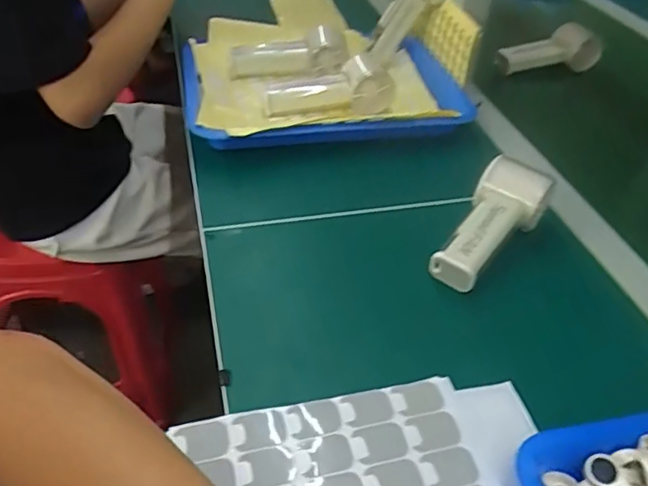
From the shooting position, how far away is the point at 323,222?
542mm

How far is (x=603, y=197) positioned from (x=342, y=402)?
3.089 ft

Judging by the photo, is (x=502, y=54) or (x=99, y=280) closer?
(x=502, y=54)

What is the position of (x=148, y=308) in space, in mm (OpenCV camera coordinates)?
(-446, 166, 1435)

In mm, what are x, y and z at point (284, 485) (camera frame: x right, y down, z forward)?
(-24, 147, 342)

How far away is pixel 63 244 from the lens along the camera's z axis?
2.817 ft

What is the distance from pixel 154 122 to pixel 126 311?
55.0 cm

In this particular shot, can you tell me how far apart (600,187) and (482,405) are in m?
0.863

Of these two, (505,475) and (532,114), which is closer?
(505,475)

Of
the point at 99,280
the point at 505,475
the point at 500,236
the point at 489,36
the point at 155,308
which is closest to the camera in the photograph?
the point at 505,475

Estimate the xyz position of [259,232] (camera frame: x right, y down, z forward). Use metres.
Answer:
(-0.061, -0.009, 0.533)

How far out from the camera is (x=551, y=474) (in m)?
0.349

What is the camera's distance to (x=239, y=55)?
2.426 feet

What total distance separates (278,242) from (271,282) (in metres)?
0.044

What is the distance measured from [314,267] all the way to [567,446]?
0.921 ft

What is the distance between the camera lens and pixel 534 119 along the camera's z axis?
0.974 m

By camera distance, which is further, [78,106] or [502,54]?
[502,54]

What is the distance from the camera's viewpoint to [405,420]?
37.9 cm

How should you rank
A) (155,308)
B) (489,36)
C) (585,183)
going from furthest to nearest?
(155,308) → (489,36) → (585,183)

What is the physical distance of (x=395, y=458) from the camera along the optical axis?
0.360 meters

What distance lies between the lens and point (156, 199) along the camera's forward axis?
895mm

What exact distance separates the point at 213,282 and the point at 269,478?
0.240 m

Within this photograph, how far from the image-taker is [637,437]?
35.9cm
